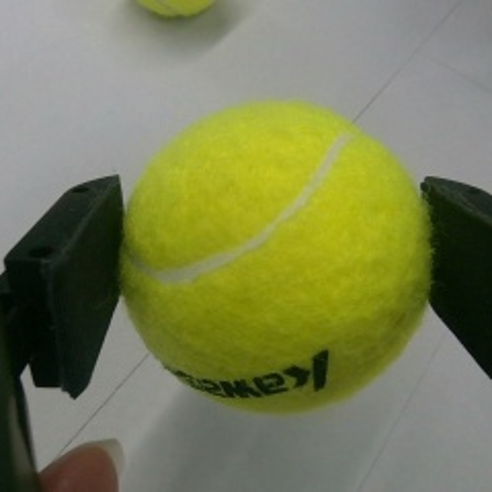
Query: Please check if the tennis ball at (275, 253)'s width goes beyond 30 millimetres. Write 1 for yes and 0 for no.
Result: 1
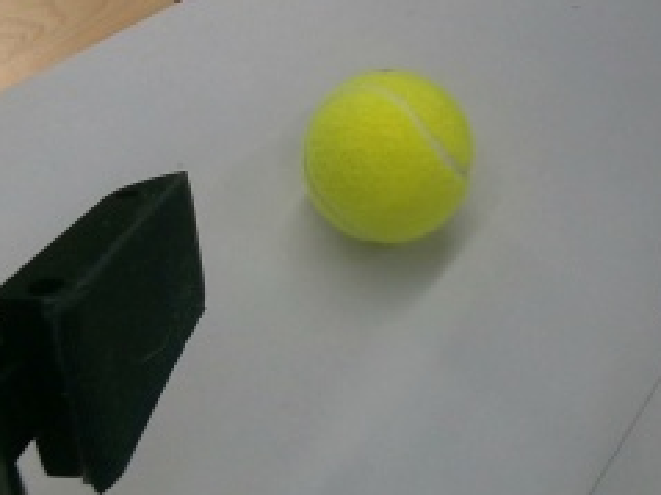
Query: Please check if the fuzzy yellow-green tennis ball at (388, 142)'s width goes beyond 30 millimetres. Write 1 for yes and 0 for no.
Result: 1
